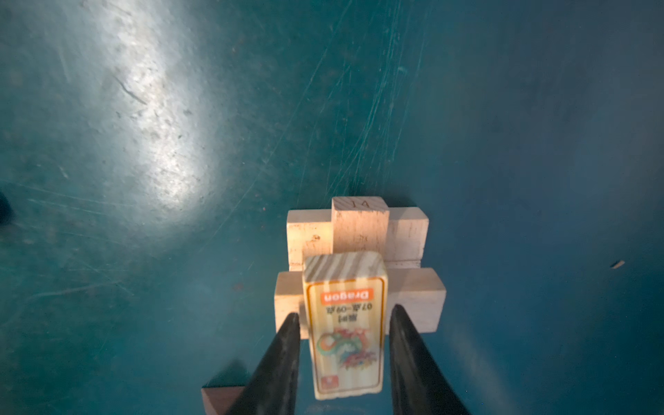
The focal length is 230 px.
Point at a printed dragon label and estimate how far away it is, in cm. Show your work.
Location: (345, 323)
Edge pixels: (309, 341), (384, 335)
Size in the image = sqrt((384 - 309)**2 + (341 - 335)**2) = 75 px
Real size ~ 2.8 cm
Distance = focal length * real size / size in the image = 230 * 2.8 / 75 = 8.6 cm
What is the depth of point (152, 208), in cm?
12.2
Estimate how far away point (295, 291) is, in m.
0.099
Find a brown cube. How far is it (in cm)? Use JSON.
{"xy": [215, 398], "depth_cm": 17.0}
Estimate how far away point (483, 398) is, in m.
0.212
